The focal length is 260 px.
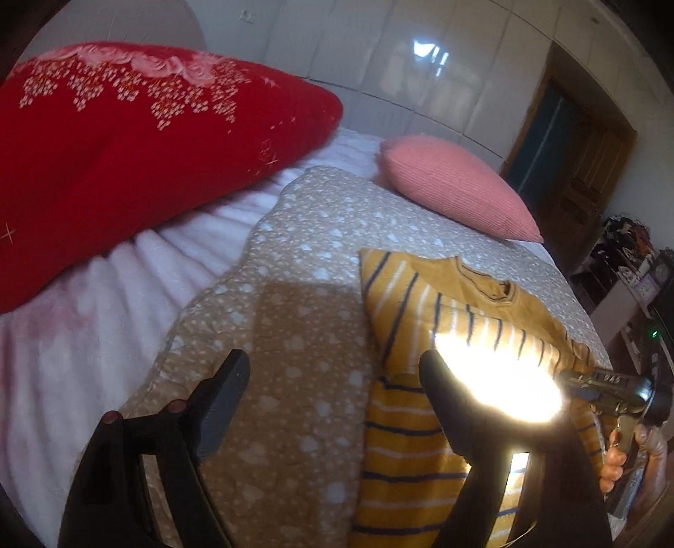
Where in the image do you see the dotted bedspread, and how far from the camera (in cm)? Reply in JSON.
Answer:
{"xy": [295, 337], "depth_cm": 20.5}

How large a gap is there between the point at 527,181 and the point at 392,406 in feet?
11.04

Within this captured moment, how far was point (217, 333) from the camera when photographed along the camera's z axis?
183 mm

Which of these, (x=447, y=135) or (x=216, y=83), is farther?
(x=447, y=135)

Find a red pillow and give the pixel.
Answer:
(127, 139)

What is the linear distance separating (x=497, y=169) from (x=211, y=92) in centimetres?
219.9

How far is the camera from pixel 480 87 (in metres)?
1.29

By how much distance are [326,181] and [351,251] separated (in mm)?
191

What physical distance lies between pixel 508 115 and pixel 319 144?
1.83 metres

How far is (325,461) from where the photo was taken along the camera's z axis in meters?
0.14

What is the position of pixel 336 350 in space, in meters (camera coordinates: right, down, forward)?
(0.001, 0.056, 0.208)

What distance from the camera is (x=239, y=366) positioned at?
9.8 cm

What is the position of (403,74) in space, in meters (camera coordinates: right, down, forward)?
(0.503, -1.515, 1.392)

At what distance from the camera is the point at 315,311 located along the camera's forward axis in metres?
0.23

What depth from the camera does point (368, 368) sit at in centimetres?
20.5

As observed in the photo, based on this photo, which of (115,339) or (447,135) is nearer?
(115,339)

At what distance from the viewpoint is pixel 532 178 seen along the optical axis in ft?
7.38

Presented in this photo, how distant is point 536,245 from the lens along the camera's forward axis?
700 millimetres

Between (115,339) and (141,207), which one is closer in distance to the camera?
(115,339)

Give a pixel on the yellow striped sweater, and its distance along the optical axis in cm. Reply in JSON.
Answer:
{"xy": [400, 447], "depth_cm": 15.4}
